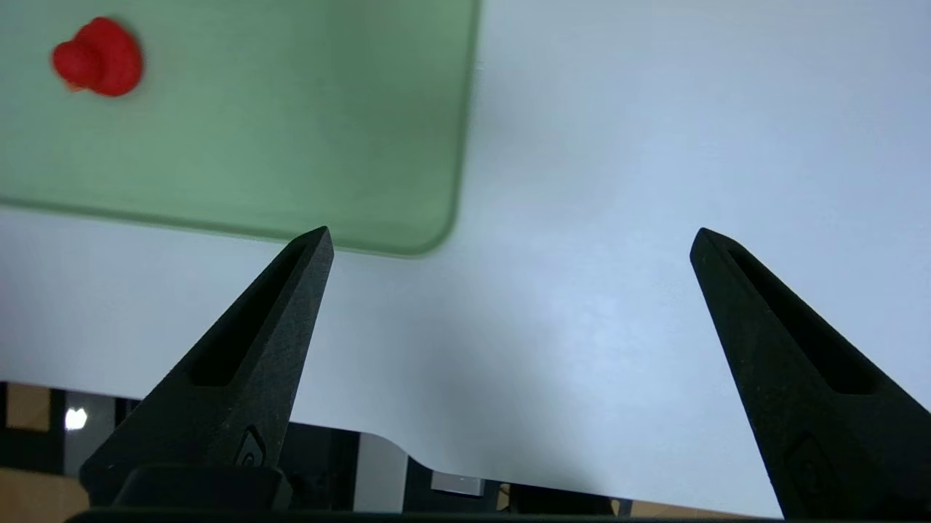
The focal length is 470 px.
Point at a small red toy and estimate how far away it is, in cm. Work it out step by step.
Location: (98, 59)
Opposite edges: (68, 87), (133, 38)
Apparent span = sqrt((133 - 68)^2 + (87 - 38)^2) = 81 px
True span: about 5.1 cm
Depth = focal length * true span / apparent span = 470 * 5.1 / 81 = 29.6 cm
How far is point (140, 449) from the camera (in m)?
0.062
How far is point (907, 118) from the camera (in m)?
0.313
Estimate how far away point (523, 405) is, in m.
0.355
